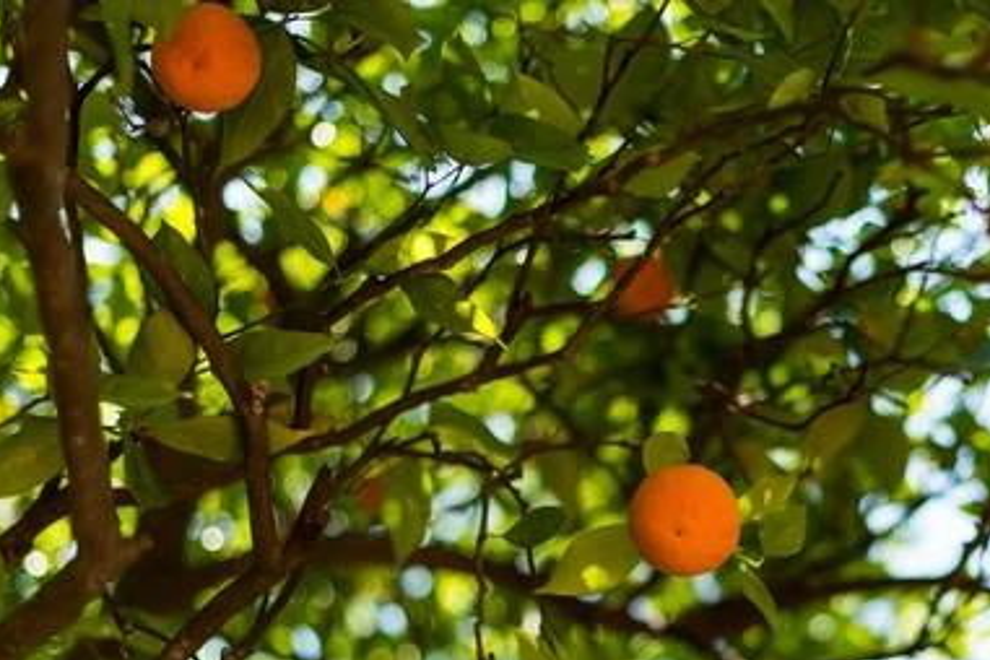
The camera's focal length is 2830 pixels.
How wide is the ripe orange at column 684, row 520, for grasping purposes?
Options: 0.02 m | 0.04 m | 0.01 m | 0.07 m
0.07 m
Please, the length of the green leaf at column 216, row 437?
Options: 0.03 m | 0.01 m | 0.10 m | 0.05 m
0.10 m
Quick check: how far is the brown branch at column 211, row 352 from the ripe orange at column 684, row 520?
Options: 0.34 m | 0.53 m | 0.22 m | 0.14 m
0.34 m
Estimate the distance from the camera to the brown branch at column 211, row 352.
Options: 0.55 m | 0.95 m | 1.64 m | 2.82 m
1.64 m
